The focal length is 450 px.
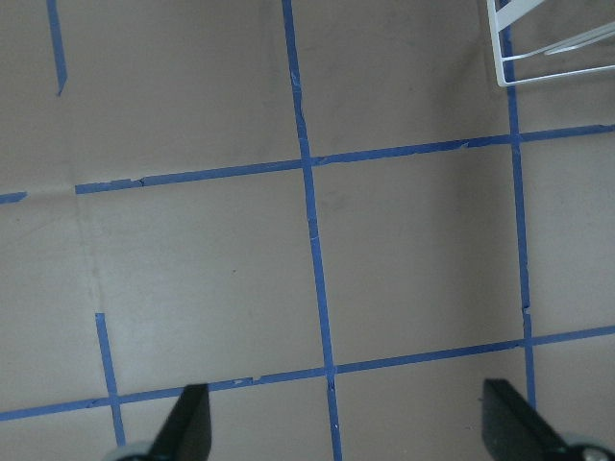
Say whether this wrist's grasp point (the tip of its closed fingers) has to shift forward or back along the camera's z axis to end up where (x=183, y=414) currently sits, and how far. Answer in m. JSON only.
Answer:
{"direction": "back", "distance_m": 0.035}

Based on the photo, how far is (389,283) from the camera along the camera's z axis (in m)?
0.512

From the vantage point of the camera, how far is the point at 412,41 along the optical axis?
1.598 ft

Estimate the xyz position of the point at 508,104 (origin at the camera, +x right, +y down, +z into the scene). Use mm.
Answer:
(223, -142, 500)

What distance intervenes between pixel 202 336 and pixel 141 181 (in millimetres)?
184

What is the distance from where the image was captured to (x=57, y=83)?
18.44 inches

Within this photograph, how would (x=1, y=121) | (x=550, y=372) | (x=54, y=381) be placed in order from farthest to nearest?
(x=550, y=372), (x=54, y=381), (x=1, y=121)

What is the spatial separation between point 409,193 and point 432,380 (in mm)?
223

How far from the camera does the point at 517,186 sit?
0.511 meters

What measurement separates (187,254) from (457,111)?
339 millimetres

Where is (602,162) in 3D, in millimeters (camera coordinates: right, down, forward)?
(338, -78, 514)

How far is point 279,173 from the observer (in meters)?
0.492

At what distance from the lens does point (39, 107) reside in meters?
0.470

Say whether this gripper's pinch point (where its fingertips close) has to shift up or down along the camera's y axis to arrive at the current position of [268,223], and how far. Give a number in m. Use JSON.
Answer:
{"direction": "up", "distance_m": 0.066}

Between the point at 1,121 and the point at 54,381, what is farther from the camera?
the point at 54,381

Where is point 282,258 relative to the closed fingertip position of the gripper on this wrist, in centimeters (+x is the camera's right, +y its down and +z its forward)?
(-4.3, -2.6, 34.2)

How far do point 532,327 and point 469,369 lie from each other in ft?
0.295

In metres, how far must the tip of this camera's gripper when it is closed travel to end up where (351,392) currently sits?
0.387

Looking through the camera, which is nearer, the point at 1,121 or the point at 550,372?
the point at 1,121

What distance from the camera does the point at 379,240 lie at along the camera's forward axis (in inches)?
19.95

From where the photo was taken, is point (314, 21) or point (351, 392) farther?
point (351, 392)

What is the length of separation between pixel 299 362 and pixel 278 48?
0.350 meters

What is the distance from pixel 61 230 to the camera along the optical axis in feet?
1.586

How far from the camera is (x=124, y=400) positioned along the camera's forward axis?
1.658 feet

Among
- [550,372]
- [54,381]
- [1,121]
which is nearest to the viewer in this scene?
[1,121]

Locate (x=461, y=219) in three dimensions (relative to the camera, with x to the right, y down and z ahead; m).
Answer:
(0.174, -0.013, 0.510)

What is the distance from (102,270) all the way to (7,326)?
0.122m
